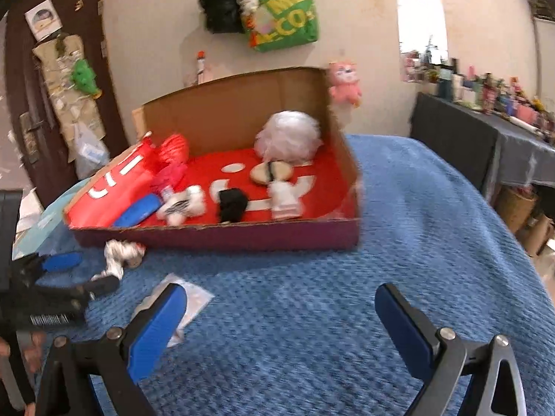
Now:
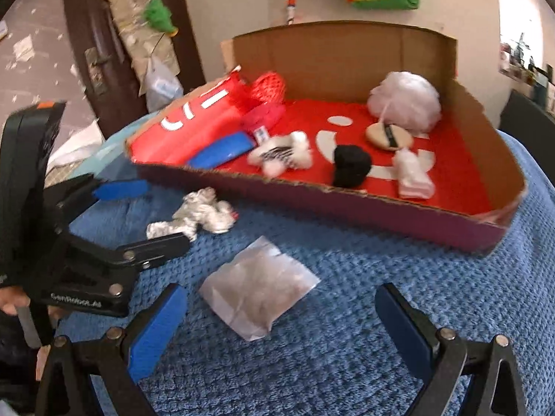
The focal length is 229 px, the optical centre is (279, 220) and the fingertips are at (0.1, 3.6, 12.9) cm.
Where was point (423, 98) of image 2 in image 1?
[298, 131]
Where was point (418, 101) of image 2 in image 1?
[293, 135]
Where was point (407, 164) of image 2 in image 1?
[278, 193]
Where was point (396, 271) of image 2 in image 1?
[272, 278]
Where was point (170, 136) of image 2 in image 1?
[97, 203]
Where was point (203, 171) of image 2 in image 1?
[123, 229]
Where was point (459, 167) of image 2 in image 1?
[332, 182]
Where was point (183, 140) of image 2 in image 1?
[108, 205]
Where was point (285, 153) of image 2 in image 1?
[183, 205]
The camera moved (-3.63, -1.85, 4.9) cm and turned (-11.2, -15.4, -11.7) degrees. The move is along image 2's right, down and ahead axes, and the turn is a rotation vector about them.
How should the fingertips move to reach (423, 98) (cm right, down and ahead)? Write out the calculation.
In image 1: (298, 131)
Lens distortion: too large to triangulate
Estimated depth ≈ 19.7 cm
Right of the camera ≈ 16.6 cm
Down from the camera ≈ -14.1 cm
From the fingertips = (right, down, depth) - fingertips = (16.6, -14.1, 19.7) - (0.1, 3.6, 12.9) = (16.5, -17.7, 6.8) cm
Between the fingers? no
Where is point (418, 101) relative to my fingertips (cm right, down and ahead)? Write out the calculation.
In image 1: (293, 135)
Lens distortion: too large to triangulate
Estimated depth ≈ 20.2 cm
Right of the camera ≈ 16.0 cm
Down from the camera ≈ -13.7 cm
From the fingertips = (right, down, depth) - fingertips = (16.0, -13.7, 20.2) - (0.1, 3.6, 12.9) = (15.9, -17.3, 7.3) cm
Between the fingers? no
